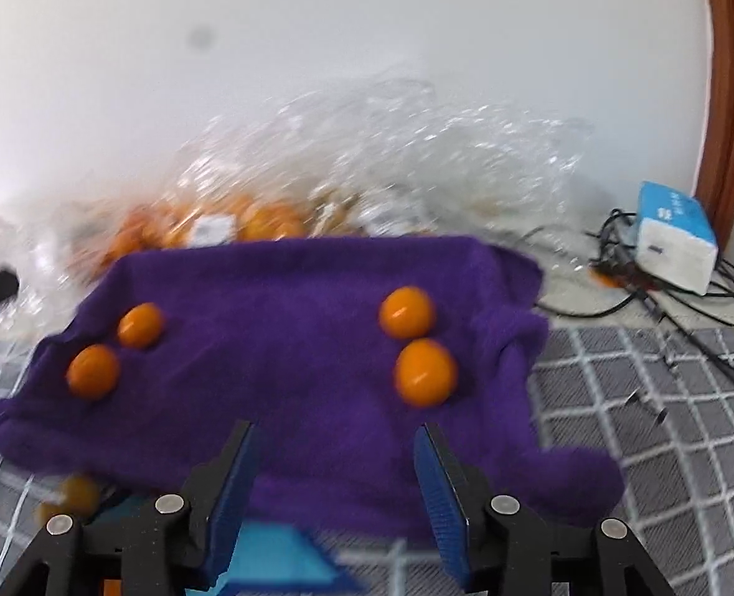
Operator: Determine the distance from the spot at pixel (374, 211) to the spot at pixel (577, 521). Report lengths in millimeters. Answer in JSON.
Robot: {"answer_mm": 276}
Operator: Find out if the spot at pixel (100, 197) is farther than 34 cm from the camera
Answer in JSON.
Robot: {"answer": true}
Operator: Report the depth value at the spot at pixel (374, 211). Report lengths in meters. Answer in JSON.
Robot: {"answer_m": 0.327}
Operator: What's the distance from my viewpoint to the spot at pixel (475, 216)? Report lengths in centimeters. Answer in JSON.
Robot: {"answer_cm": 34.6}
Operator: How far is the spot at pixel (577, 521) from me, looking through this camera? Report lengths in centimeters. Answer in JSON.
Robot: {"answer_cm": 13.5}
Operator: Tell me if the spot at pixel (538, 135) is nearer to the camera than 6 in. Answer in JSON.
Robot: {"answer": false}
